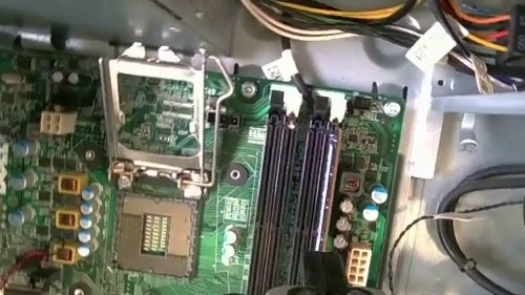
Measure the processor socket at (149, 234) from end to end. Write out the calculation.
Actual size ≈ 4.1 cm
Edges: (116, 231), (195, 239)
Apparent size = √((195 − 116)² + (239 − 231)²) = 79 px
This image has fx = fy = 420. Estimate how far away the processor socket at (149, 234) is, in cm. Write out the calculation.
Depth = focal length × actual size ÷ apparent size = 420 × 4.1 ÷ 79 = 21.8 cm
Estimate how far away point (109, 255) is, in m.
0.217
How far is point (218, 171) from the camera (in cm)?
21.2
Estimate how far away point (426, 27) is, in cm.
20.9
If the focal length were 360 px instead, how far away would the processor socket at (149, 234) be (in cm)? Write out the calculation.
Depth = focal length × actual size ÷ apparent size = 360 × 4.1 ÷ 79 = 18.7 cm
